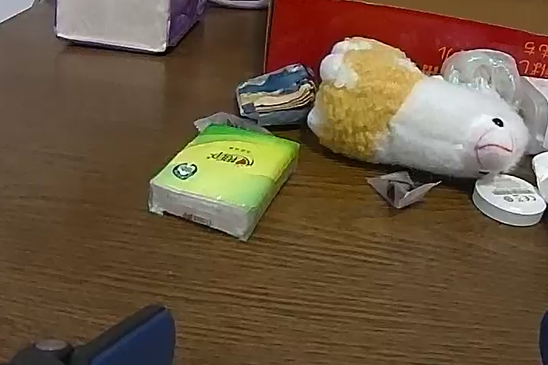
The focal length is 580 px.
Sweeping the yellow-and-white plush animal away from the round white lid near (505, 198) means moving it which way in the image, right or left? left
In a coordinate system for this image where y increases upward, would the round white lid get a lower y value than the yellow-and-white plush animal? yes
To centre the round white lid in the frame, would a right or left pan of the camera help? right
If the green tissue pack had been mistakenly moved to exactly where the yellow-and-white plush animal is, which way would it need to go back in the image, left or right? left
